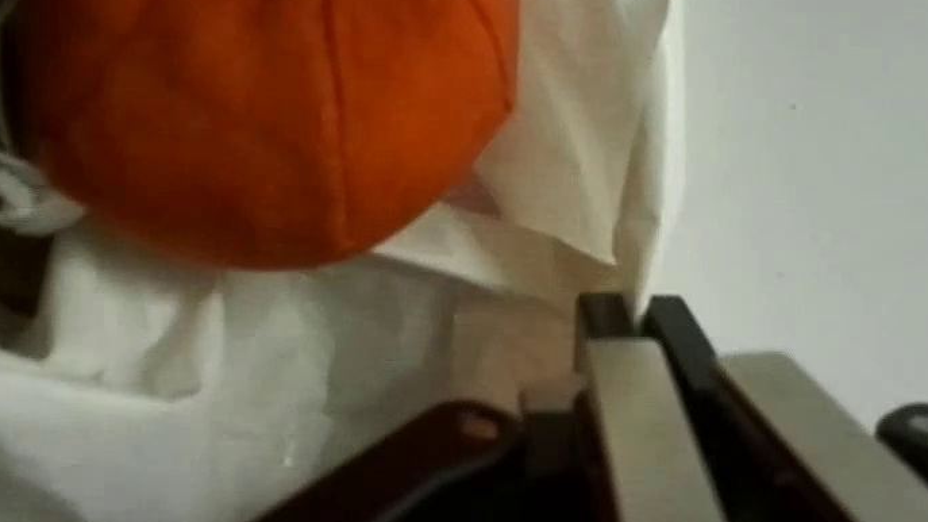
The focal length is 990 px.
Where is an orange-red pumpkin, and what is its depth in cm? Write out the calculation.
Location: (266, 50)
Edges: (18, 19), (518, 23)
Apparent span = √((518 - 18)² + (23 - 19)²) = 500 px
True span ≈ 7.2 cm
Depth = focal length × true span / apparent span = 990 × 7.2 / 500 = 14.3 cm
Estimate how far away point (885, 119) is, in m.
0.183
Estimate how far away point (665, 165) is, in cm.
14.9
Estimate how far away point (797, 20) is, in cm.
18.2
